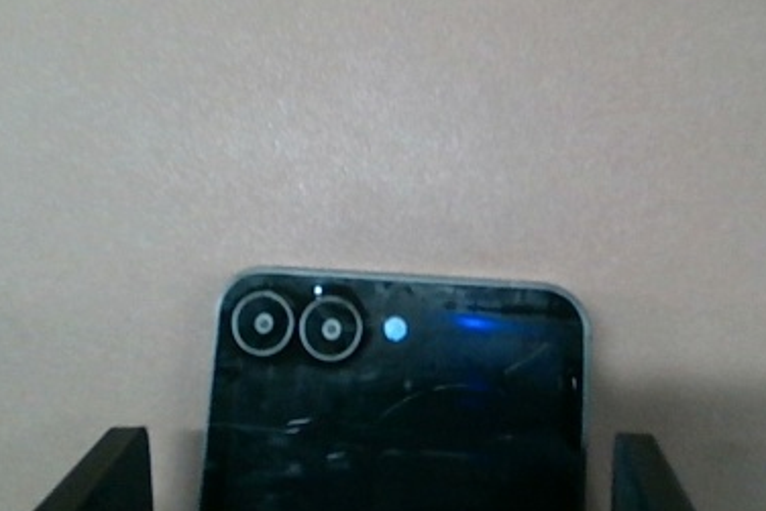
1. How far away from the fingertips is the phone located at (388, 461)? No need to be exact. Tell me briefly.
The phone located at (388, 461) is 1 centimetre away.
